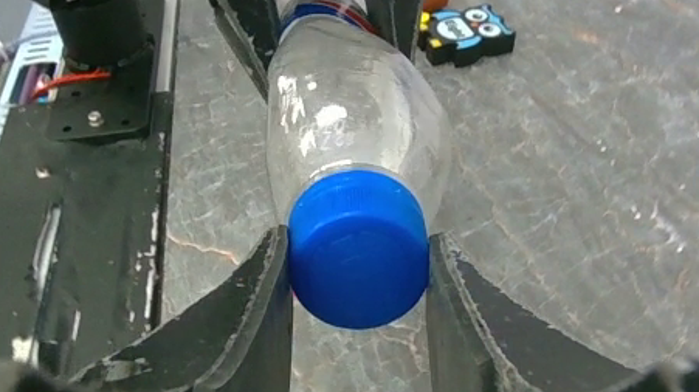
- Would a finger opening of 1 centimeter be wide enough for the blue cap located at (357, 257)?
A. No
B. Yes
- A
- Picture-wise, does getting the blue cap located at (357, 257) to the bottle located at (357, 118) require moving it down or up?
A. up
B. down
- A
